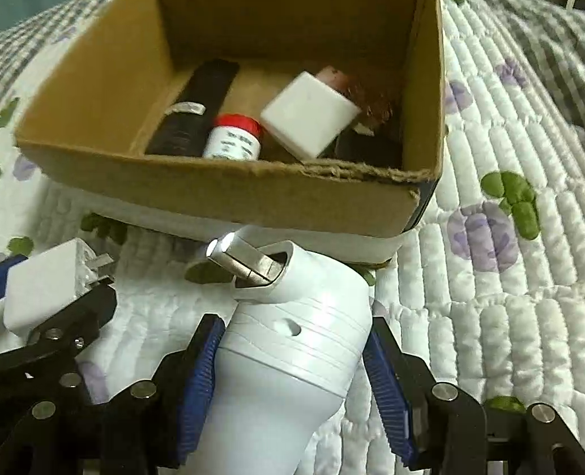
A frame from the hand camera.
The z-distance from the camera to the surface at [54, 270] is 14.1 centimeters.
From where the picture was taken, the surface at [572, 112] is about 19.1 centimeters away.
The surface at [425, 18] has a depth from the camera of 17.2 centimeters.
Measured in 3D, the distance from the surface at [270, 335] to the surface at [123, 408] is 4.3 centimeters.
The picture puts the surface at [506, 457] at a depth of 6.0 centimeters.
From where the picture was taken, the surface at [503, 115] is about 20.8 centimeters away.
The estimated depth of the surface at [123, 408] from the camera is 6.8 centimeters.
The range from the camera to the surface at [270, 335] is 9.1 centimeters.
